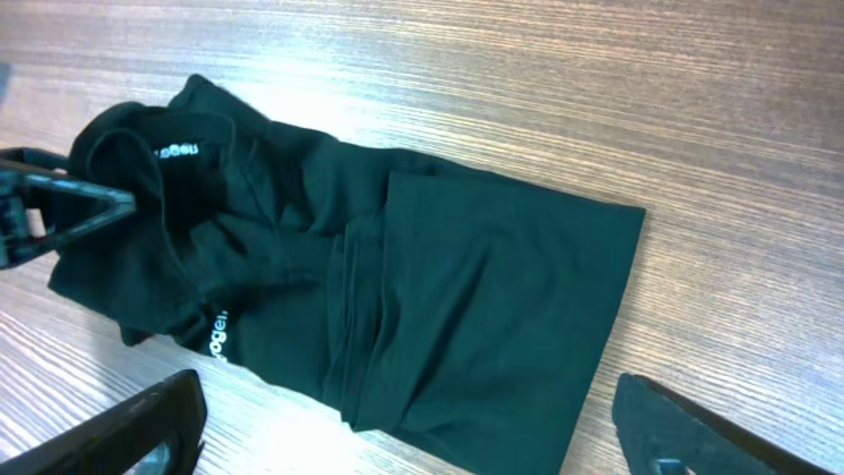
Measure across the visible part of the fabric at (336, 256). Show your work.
True size ~ 18.0 cm
Endpoints: (296, 390), (369, 147)
Apparent size = sqrt((369 - 296)**2 + (390 - 147)**2) = 254 px
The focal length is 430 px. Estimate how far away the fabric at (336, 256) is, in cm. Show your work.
Distance = focal length * true size / apparent size = 430 * 18.0 / 254 = 30.5 cm
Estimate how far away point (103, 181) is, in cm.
31.3
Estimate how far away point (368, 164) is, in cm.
30.6
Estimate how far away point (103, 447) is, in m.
0.064
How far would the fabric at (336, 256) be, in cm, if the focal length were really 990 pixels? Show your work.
Distance = focal length * true size / apparent size = 990 * 18.0 / 254 = 70.2 cm
